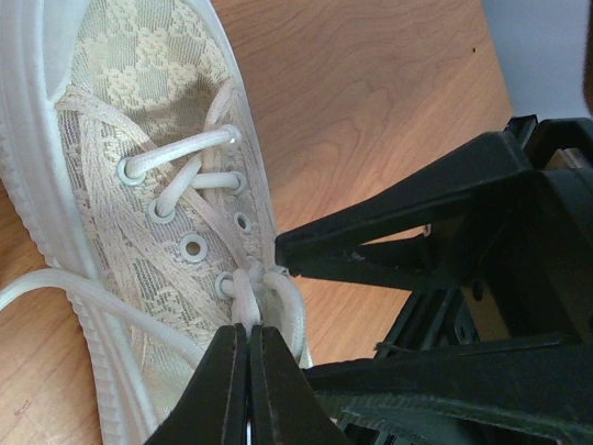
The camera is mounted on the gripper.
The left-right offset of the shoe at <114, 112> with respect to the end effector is 4.1cm to the left.
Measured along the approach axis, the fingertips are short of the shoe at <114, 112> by 5.8cm.
